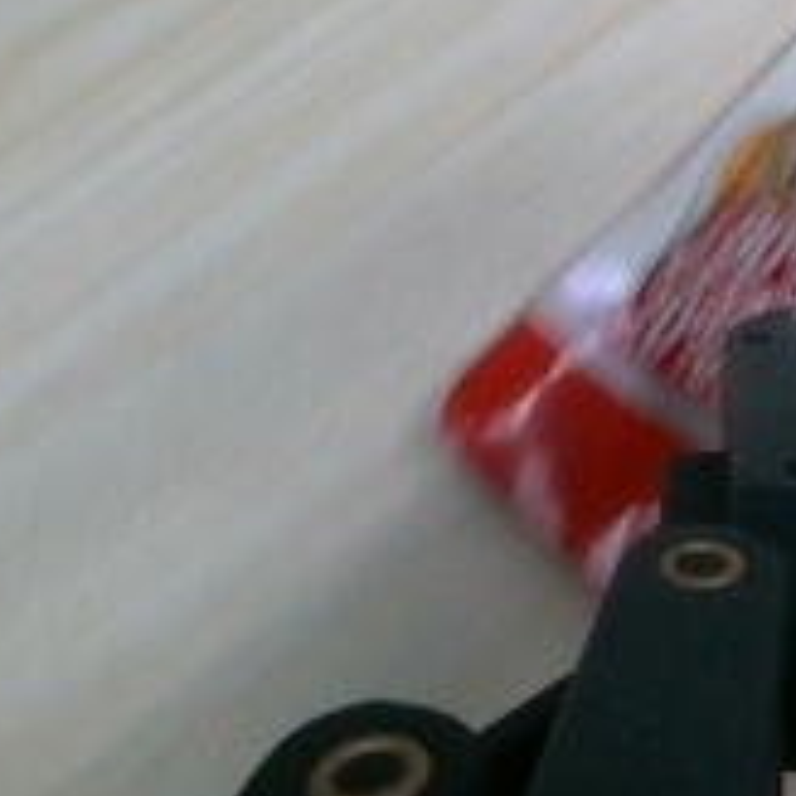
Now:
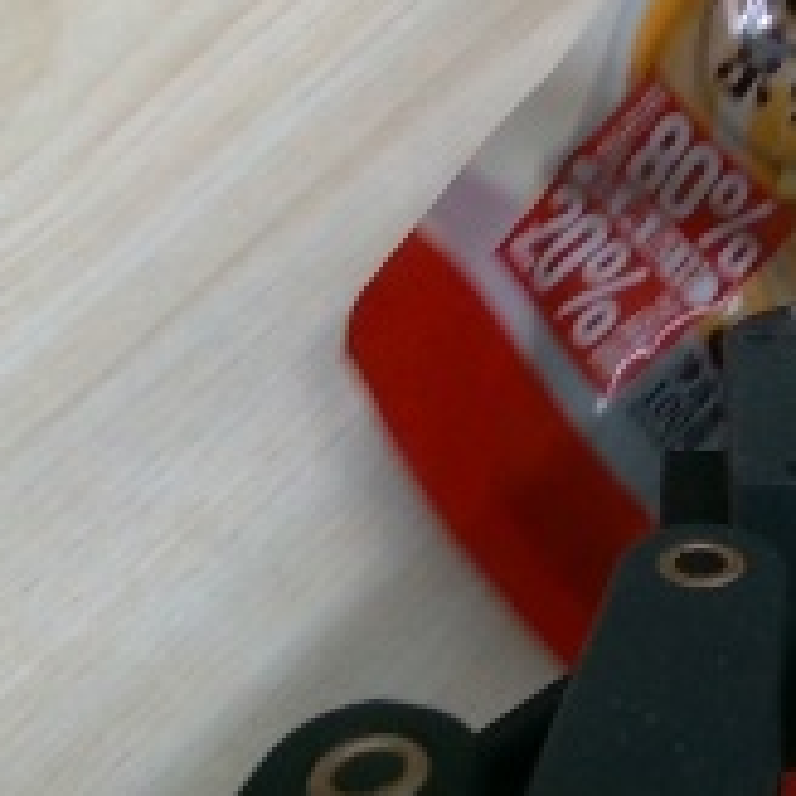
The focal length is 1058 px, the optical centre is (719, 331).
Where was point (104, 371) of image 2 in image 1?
[461, 134]
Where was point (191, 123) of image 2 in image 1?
out of view
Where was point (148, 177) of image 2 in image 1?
out of view
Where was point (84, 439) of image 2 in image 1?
[445, 187]
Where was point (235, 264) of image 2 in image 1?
[569, 59]
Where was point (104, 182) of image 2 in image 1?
out of view
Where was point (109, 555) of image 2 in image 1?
[465, 282]
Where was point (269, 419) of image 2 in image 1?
[596, 189]
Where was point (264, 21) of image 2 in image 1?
out of view
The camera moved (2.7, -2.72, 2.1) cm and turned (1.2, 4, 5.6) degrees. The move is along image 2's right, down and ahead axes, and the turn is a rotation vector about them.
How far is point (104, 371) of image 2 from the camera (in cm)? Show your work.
Same point in image 1: (461, 134)
Lens distortion: small
Corrected for the turn = (461, 134) rotated by (-1.2, -4, -5.6) degrees = (365, 183)
Shift in x = 365 − 104 = 261 px
Pixels from centre = 365 − 719 = -354 px
Depth = (focal length × move right − pixels from centre × move ahead) ÷ shift = (1058 × 2.7 − (-354) × 2.1) ÷ 261 = (2856.6 − (-743.4)) ÷ 261 = 3600 ÷ 261 = 13.8 cm
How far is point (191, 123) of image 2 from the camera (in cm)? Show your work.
Same point in image 1: out of view, so can't triangulate
Depth by eye ≈ 15.0 cm
